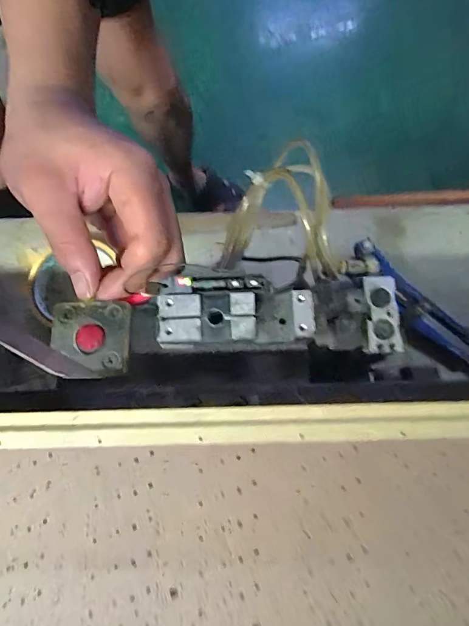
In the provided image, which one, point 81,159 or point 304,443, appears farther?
point 81,159

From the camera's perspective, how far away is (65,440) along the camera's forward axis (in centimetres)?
16.9

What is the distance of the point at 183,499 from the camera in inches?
6.41

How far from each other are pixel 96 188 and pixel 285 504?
18.3cm

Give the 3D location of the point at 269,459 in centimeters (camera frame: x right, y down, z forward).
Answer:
(1.5, 6.2, 16.6)

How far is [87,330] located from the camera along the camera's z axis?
0.213 meters

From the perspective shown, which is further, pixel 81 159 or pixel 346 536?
pixel 81 159

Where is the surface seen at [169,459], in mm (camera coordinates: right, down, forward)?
(-28, 62, 167)

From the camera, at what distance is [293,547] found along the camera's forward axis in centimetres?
15.9

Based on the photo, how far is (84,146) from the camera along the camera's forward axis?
208 millimetres

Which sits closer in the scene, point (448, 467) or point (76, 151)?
point (448, 467)

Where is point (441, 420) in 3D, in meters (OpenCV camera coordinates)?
(0.089, 0.046, 0.169)

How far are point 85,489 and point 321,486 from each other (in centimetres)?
9.9

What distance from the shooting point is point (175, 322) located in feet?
0.656

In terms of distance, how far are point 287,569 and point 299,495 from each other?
28mm

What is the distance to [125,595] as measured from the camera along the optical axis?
15.5 cm

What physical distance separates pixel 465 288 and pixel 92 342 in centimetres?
35.4

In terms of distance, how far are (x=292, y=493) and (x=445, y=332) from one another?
0.843 feet

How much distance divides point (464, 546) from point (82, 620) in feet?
0.510

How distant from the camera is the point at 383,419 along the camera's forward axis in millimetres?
171

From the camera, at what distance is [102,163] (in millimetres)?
208
